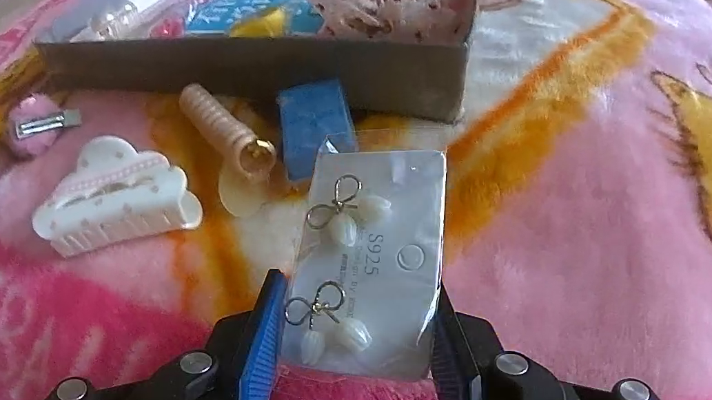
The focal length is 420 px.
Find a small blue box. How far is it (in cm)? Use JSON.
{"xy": [312, 109], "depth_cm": 18.1}
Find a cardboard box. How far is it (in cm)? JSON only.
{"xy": [396, 78], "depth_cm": 19.0}
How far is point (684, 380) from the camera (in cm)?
10.3
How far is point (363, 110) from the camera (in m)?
0.212
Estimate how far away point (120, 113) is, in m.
0.229
